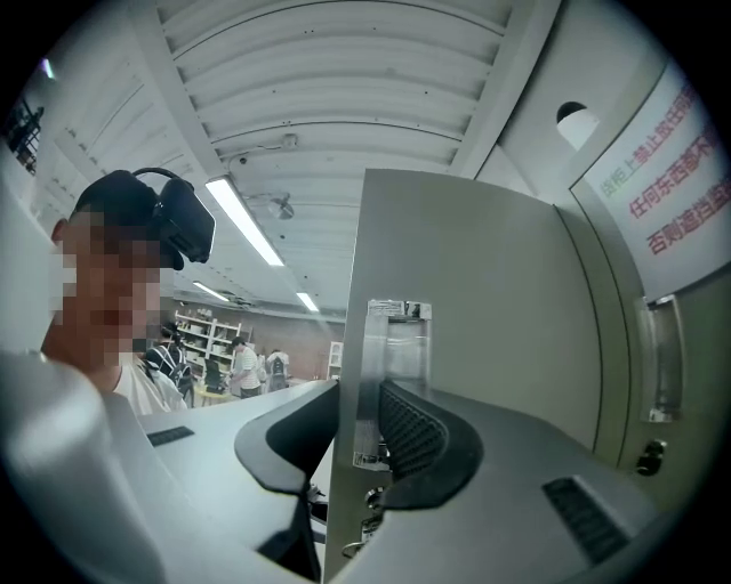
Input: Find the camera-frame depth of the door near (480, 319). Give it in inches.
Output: 4 in
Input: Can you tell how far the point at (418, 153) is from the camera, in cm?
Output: 95 cm
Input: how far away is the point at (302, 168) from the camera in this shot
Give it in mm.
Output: 1118 mm
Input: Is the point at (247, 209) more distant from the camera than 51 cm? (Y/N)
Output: Y
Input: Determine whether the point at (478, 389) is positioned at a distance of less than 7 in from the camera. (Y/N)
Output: Y
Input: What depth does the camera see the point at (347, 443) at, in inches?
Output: 4 in
